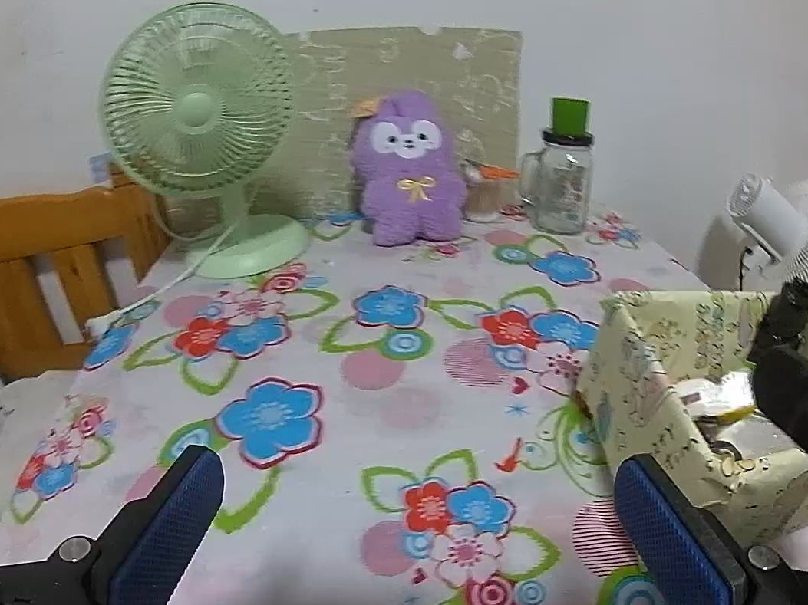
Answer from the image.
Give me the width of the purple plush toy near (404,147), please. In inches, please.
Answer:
4.8 inches
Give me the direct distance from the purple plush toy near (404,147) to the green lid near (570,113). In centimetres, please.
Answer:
22.4 centimetres
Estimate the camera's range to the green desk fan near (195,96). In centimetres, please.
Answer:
38.7 centimetres
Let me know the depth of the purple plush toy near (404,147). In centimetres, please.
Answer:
58.1 centimetres
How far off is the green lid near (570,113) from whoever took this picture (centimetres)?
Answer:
55.2 centimetres
